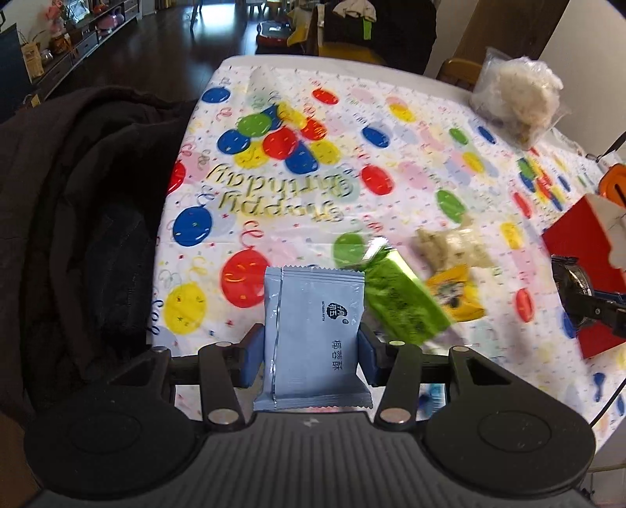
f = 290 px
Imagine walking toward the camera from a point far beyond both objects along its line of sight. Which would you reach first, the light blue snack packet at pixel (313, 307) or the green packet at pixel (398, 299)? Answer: The green packet
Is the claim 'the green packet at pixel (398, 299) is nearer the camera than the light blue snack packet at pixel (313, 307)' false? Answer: Yes
